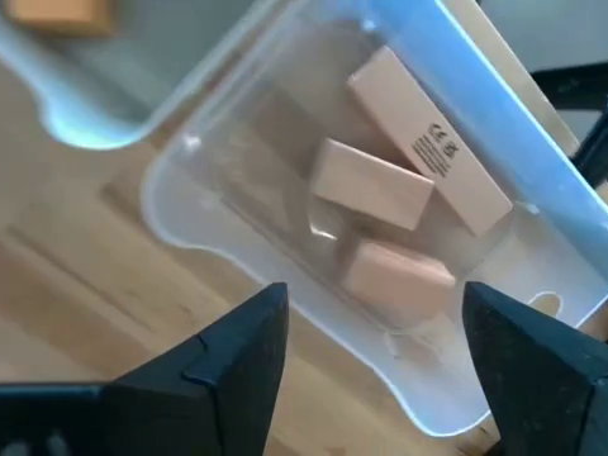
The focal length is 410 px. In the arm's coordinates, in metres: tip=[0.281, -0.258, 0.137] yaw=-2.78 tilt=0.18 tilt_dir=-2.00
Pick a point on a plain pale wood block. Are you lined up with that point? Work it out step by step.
Plain pale wood block: pixel (356, 181)
Going straight down, the gripper lands at: (325, 204)
Offset right in the picture ≈ 0.012 m
Offset up in the picture ≈ 0.019 m
Picture right, in the arm's axes = (cos(yaw), sin(yaw)) = (cos(-2.78), sin(-2.78)) = (-0.935, -0.354)
Picture up, in the arm's axes = (-sin(yaw), cos(yaw)) = (0.354, -0.935)
Move = offset right × picture right + offset up × picture up = 0.012 × (-0.935, -0.354) + 0.019 × (0.354, -0.935) = (-0.004, -0.022) m
Goal = tip + move = (0.281, -0.258) + (-0.004, -0.022) = (0.277, -0.280) m
Distance to move = √((-0.004)² + (-0.022)²) = 0.022 m
Lined up (within 0.02 m)? 0.022 ≥ 0.02, so no
